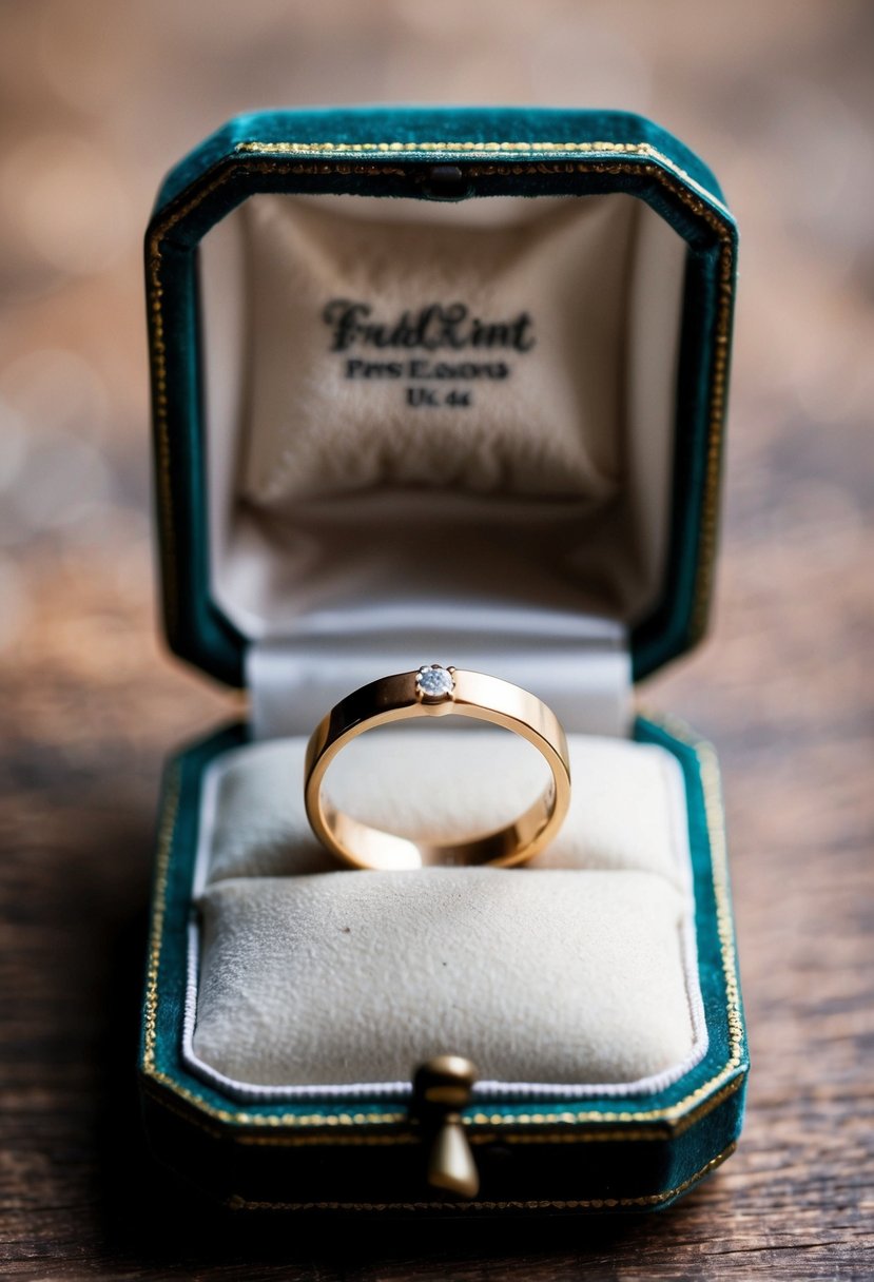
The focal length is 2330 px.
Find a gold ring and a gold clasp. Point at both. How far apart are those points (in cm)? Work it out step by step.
Gold ring: at (438, 701), depth: about 17.5 cm
Gold clasp: at (446, 1123), depth: about 16.8 cm
Offset across the image: about 3.0 cm
Depth offset = 17.5 - 16.8 = 0.7 cm
Straight-line distance = sqrt(offset across the image^2 + depth offset^2) = sqrt(3.0^2 + 0.7^2) = 3.1 cm
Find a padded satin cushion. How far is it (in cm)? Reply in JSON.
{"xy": [446, 927], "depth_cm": 17.9}
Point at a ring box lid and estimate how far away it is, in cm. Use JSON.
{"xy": [459, 185], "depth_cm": 17.7}
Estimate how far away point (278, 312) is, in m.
0.199
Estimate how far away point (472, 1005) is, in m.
0.174
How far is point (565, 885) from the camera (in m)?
0.184
